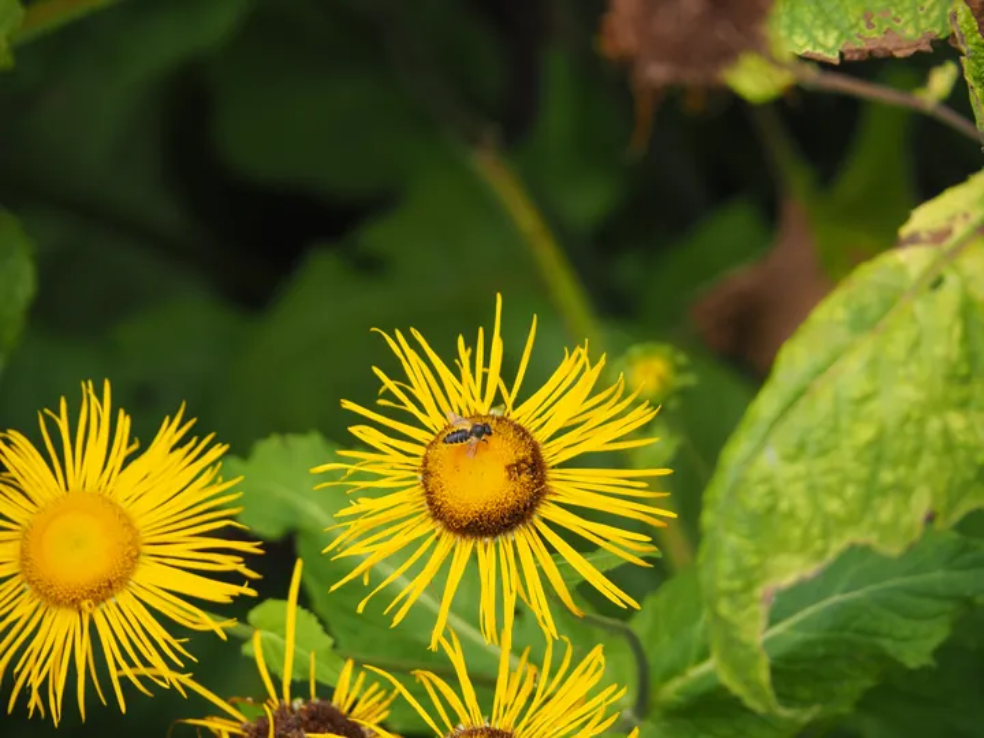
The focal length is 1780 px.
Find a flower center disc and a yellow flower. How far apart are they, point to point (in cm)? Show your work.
Flower center disc: at (484, 479), depth ≈ 34.8 cm
Yellow flower: at (492, 477), depth ≈ 34.8 cm
Gap in the image plane ≈ 0.2 cm
Depth gap = 34.8 − 34.8 = 0.0 cm
Total distance = √(gap in the image plane² + depth gap²) = √(0.2² + 0.0²) = 0.2 cm
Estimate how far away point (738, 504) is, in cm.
32.1
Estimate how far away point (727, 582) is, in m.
0.321
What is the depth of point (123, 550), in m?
0.370
